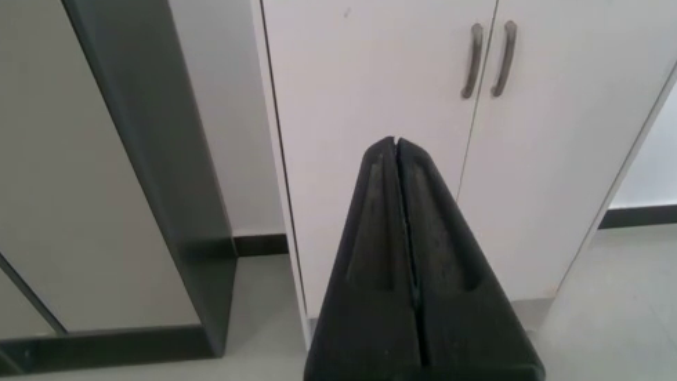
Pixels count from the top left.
Please report the distance between the lens and the white cabinet at [376, 84].
A: 52.8 centimeters B: 25.7 centimeters
Answer: A
In this picture, how far from the camera is the point at [676, 294]?
A: 103.1 centimeters B: 151.0 centimeters
Answer: A
Kindly provide the distance between the point at [125, 147] and the white cabinet at [376, 84].
A: 50.9 centimeters B: 80.5 centimeters C: 20.3 centimeters D: 32.2 centimeters
Answer: D
What depth does the camera see the point at [120, 228] at?
A: 26.6 centimeters B: 66.8 centimeters C: 42.2 centimeters D: 105.7 centimeters
Answer: B
depth of the point at [73, 26]
A: 46.3 centimeters B: 69.9 centimeters C: 105.4 centimeters D: 30.7 centimeters
Answer: A
Estimate, in the real 3D scene, the distance from the point at [676, 294] to the point at [73, 26].
A: 127.9 centimeters B: 219.7 centimeters
Answer: A
distance camera the point at [109, 21]
A: 29.3 centimeters B: 16.4 centimeters C: 52.2 centimeters
Answer: C
